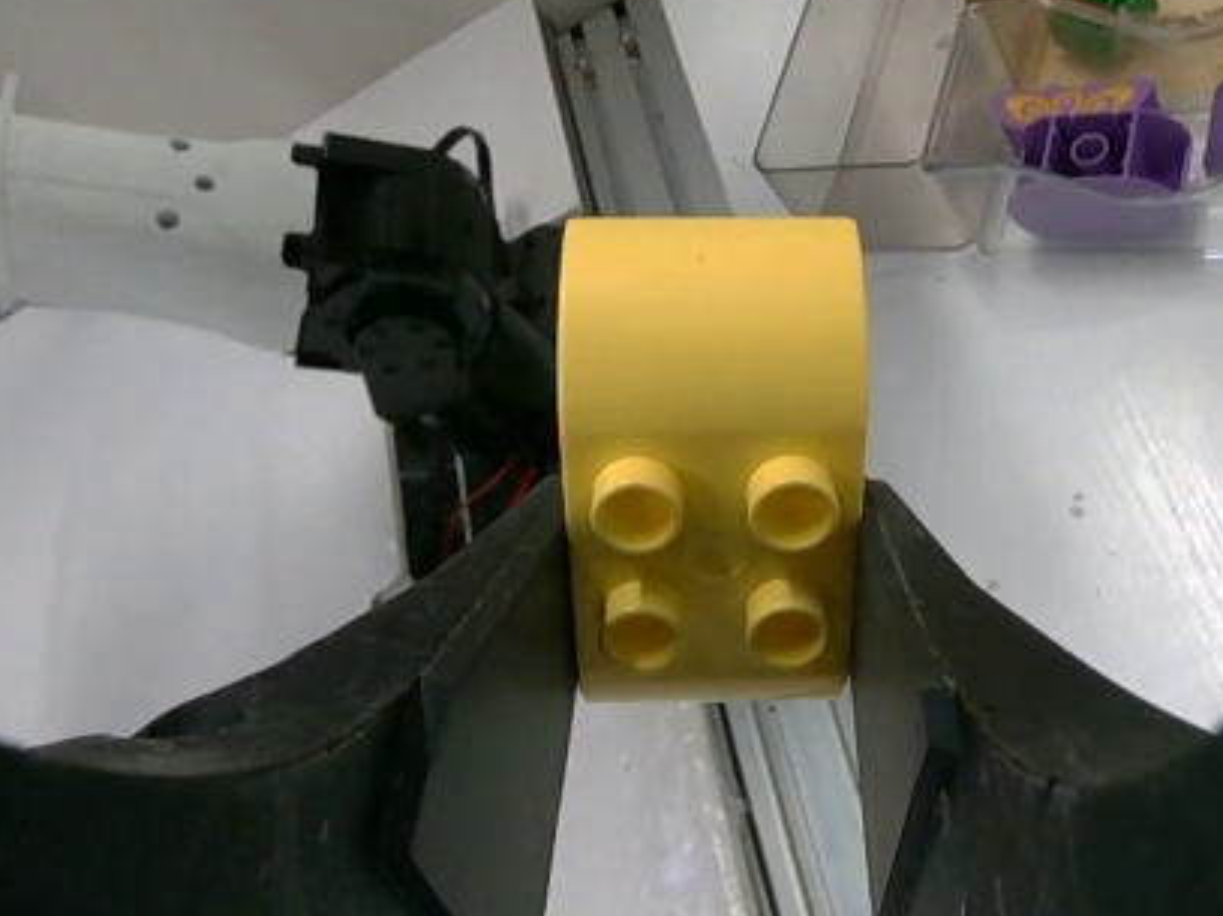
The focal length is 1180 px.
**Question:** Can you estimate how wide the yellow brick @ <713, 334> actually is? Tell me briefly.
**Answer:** Measured across, the yellow brick @ <713, 334> comes to 3.1 cm.

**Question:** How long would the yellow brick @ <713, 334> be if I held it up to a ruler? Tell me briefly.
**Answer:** End to end, the yellow brick @ <713, 334> spans about 5.3 cm.

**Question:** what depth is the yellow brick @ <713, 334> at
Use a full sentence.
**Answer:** The photo places the yellow brick @ <713, 334> at a depth of 11.9 cm.

